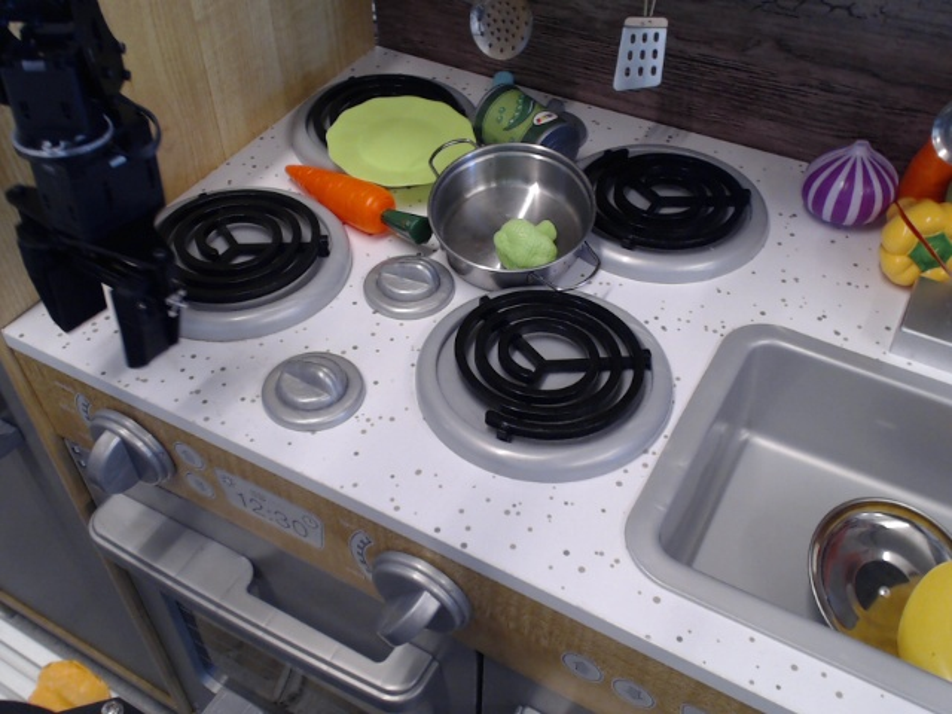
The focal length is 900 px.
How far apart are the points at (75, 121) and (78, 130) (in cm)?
0.4
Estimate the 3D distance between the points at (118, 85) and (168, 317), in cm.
10.7
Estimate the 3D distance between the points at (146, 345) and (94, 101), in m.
0.109
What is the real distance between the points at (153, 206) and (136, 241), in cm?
2.9
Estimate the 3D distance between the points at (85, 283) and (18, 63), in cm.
12.9
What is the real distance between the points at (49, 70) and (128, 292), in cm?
9.4
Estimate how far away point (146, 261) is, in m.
0.383
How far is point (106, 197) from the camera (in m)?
0.390
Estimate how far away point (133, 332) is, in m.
0.406
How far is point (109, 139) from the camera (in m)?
0.375
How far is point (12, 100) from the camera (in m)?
0.355
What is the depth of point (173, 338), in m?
0.435
